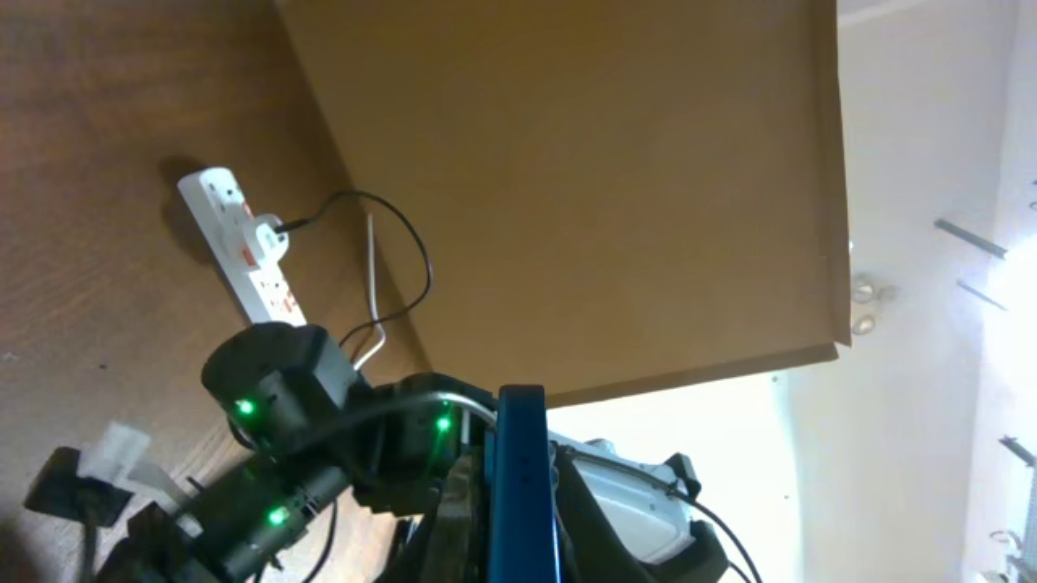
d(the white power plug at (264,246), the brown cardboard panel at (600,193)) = 54 centimeters
